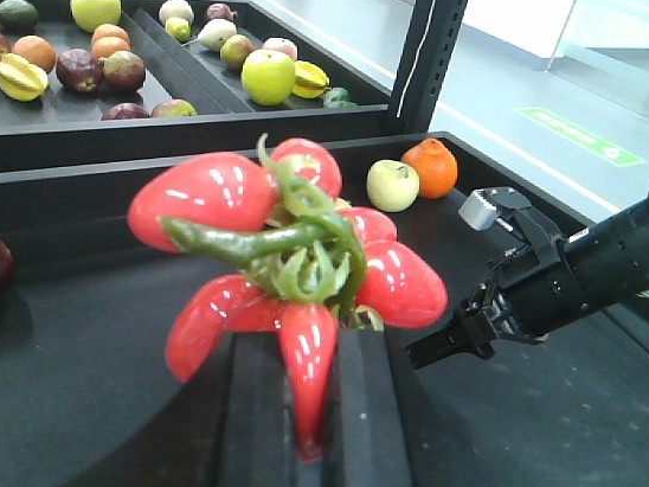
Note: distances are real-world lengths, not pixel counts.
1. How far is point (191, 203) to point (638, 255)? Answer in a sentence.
Point (191, 203) and point (638, 255) are 0.403 m apart.
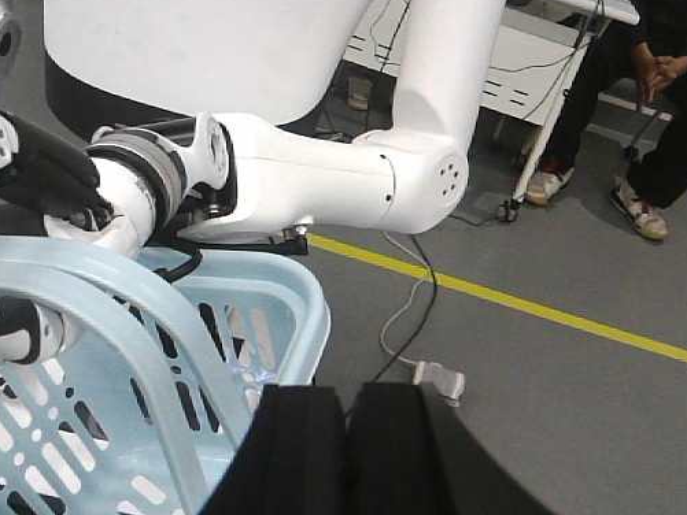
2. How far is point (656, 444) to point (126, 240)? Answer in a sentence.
Point (656, 444) and point (126, 240) are 1.688 m apart.
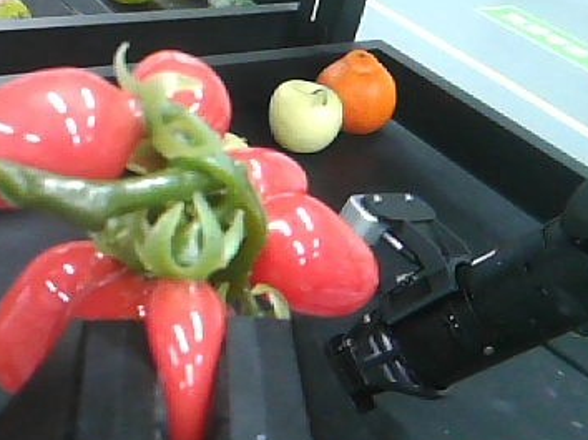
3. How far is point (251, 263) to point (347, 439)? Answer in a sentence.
Point (251, 263) and point (347, 439) are 0.042 m apart.
